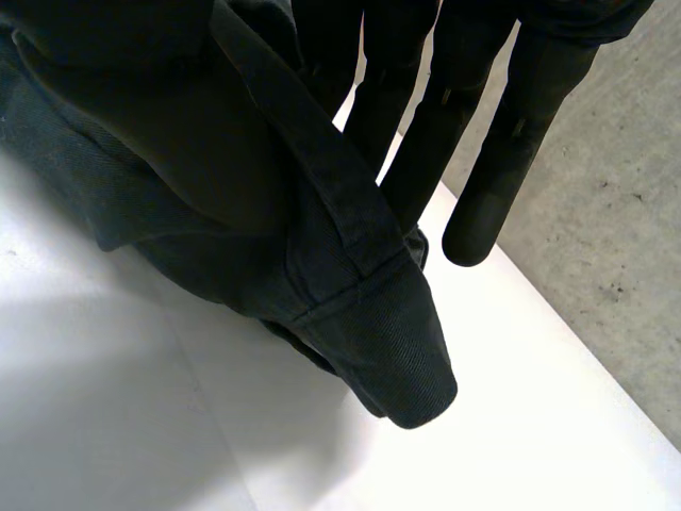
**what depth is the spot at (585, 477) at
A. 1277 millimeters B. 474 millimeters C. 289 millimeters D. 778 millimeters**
C

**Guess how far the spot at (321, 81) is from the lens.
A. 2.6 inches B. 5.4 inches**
B

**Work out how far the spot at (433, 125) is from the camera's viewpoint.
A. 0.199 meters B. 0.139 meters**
B

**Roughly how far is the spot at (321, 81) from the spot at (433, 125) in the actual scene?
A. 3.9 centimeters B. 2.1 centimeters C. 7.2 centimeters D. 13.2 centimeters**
A

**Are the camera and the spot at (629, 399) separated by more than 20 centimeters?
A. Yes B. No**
A

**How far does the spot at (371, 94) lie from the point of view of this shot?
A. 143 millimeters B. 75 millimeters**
A

